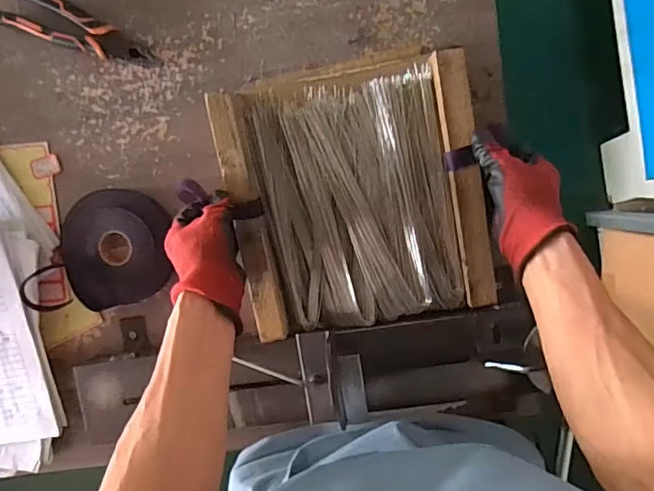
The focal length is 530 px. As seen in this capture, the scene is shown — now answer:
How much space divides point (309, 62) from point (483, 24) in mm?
198

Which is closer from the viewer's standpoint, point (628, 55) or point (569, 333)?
point (569, 333)

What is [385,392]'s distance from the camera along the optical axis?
0.65 metres

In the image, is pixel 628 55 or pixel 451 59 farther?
pixel 628 55

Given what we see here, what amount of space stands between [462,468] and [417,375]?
0.951 feet

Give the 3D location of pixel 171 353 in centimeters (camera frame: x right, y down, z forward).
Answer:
(-13.1, 9.1, 44.2)

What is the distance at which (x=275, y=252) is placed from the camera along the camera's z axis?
614 millimetres

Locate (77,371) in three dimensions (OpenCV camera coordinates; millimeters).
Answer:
(-298, 150, 628)

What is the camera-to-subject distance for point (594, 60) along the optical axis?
3.968 feet

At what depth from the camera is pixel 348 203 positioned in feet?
1.93

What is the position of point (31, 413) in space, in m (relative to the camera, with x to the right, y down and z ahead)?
(-0.369, 0.210, 0.657)

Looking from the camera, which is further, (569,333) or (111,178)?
(111,178)

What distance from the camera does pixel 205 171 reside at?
0.64 meters

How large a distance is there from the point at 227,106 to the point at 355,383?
0.33 metres

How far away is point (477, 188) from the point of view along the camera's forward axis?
0.55 meters

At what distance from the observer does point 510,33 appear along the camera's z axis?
4.333ft

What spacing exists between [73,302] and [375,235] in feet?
1.28

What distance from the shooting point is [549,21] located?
49.47 inches

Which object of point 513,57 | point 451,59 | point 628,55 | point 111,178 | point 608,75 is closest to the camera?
point 451,59

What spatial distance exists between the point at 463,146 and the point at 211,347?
319mm

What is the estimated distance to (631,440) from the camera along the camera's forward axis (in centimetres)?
36.0

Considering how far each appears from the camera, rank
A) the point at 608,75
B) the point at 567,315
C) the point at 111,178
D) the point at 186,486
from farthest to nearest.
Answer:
the point at 608,75 → the point at 111,178 → the point at 567,315 → the point at 186,486

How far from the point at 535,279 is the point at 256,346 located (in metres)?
0.32
